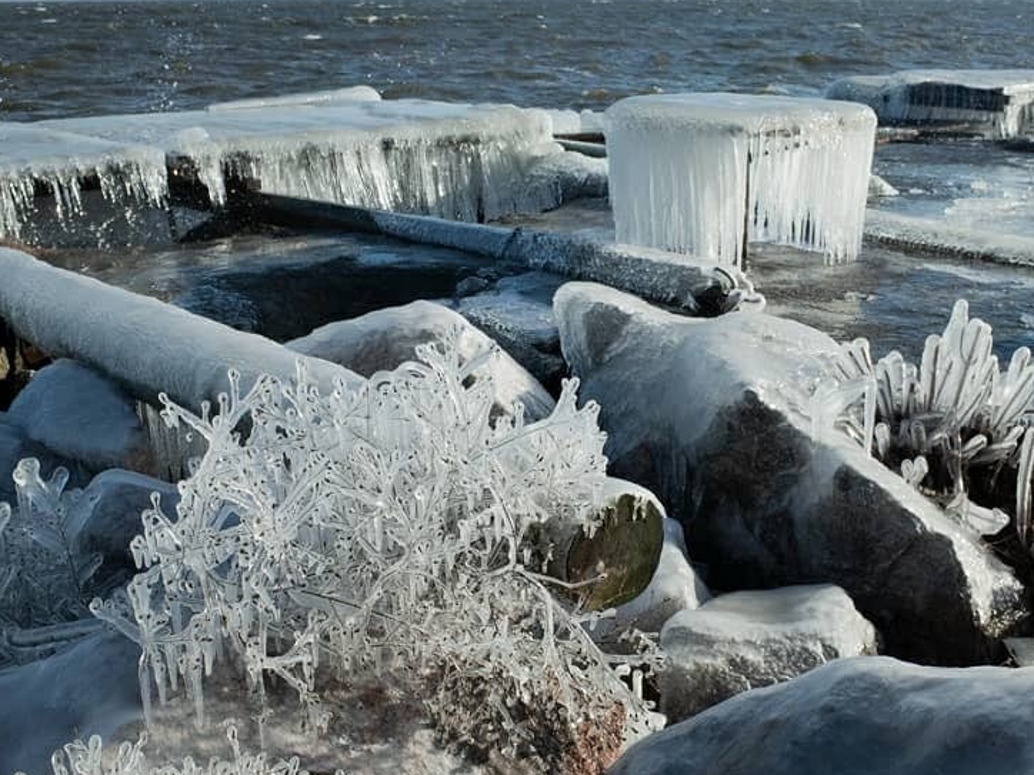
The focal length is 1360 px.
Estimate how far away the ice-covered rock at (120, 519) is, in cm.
343.4
